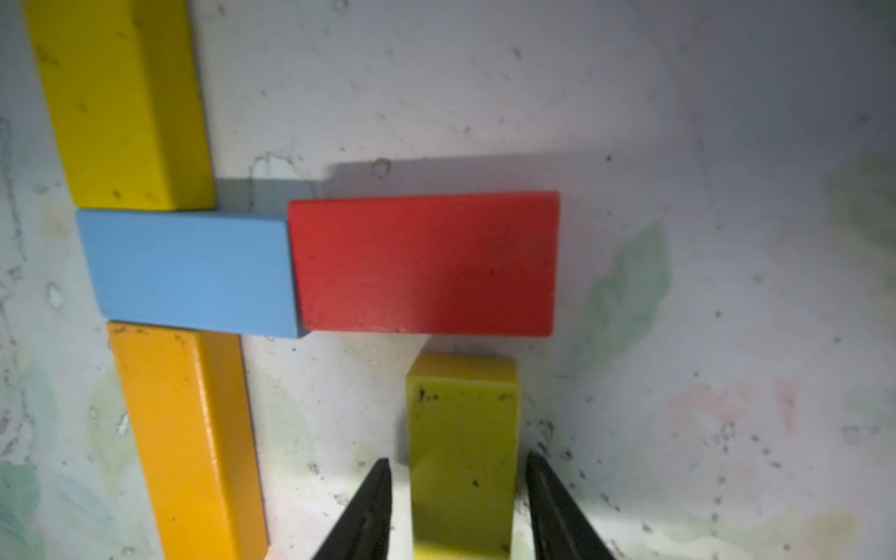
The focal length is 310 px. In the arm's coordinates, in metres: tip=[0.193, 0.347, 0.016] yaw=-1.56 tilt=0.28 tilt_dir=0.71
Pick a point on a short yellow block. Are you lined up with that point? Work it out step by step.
Short yellow block: pixel (464, 413)
Going straight down, the gripper lands at: (451, 466)
Gap right in the image ≈ 0.005 m
Gap up in the image ≈ 0.024 m
Image right, in the arm's axes = (cos(yaw), sin(yaw)) = (cos(-1.56), sin(-1.56)) = (0.011, -1.000)
Image up, in the arm's axes = (-sin(yaw), cos(yaw)) = (1.000, 0.011)
Move = gap right · image right + gap up · image up = 0.005 · (0.011, -1.000) + 0.024 · (1.000, 0.011) = (0.024, -0.005) m
Target = tip + move = (0.193, 0.347) + (0.024, -0.005) = (0.217, 0.342) m
Length of the move = √(0.024² + (-0.005)²) = 0.025 m
Lined up (within 0.02 m)? 0.025 ≥ 0.02, so no
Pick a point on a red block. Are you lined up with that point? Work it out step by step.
Red block: pixel (427, 264)
Going straight down, the gripper lands at: (451, 466)
Gap right in the image ≈ -0.003 m
Gap up in the image ≈ 0.060 m
Image right, in the arm's axes = (cos(yaw), sin(yaw)) = (cos(-1.56), sin(-1.56)) = (0.011, -1.000)
Image up, in the arm's axes = (-sin(yaw), cos(yaw)) = (1.000, 0.011)
Move = gap right · image right + gap up · image up = -0.003 · (0.011, -1.000) + 0.060 · (1.000, 0.011) = (0.060, 0.004) m
Target = tip + move = (0.193, 0.347) + (0.060, 0.004) = (0.253, 0.351) m
Length of the move = √(0.060² + 0.004²) = 0.060 m
Lined up (within 0.02 m)? 0.060 ≥ 0.02, so no
